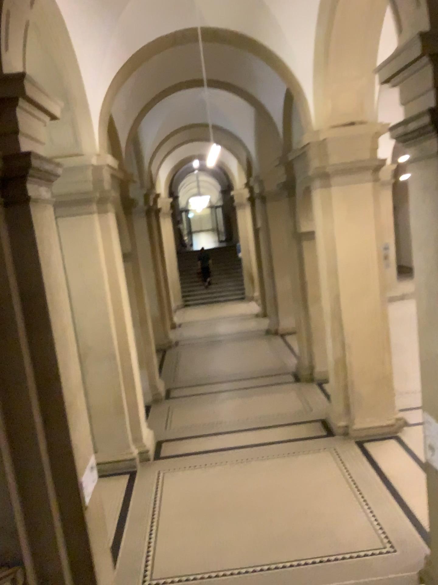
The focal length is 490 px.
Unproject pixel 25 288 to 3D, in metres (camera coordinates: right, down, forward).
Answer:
(-1.36, -0.02, 3.43)

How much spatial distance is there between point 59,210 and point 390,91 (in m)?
2.80

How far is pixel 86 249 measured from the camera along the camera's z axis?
443cm

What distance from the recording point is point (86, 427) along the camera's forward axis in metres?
4.02

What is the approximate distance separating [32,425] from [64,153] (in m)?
2.22

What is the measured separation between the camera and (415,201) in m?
3.85

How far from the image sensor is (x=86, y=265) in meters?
4.42

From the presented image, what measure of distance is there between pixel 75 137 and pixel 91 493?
3037 mm

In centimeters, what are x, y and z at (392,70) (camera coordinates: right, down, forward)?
(134, -171, 382)

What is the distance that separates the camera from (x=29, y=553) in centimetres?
355

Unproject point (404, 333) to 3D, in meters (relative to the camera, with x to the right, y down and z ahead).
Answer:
(1.67, 0.39, 4.44)

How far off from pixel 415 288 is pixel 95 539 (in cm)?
327

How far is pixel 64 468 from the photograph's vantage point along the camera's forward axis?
3709 millimetres

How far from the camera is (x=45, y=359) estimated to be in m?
3.56

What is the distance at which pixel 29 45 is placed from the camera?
3586mm

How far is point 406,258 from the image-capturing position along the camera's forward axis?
414 cm
